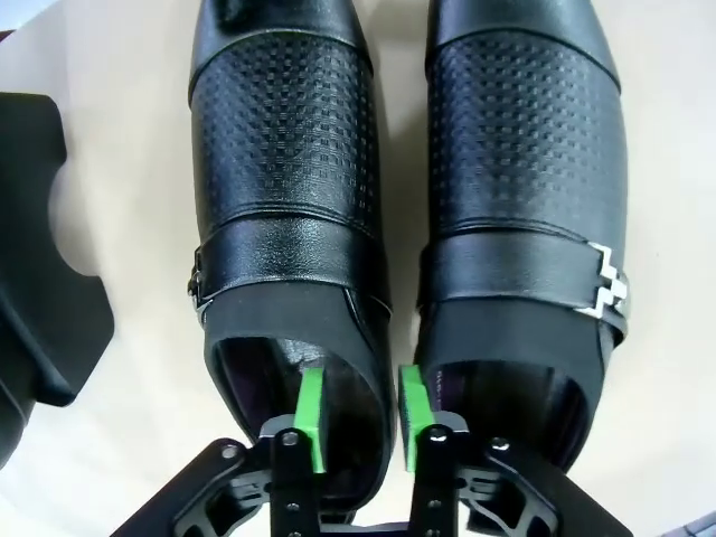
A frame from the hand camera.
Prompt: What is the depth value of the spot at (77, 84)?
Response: 180 millimetres

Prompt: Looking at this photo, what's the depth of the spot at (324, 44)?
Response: 138 millimetres

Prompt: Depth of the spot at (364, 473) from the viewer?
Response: 146 millimetres

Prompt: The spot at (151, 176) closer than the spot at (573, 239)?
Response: no

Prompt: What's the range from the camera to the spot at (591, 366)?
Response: 113 millimetres

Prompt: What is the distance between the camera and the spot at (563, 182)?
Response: 124 millimetres

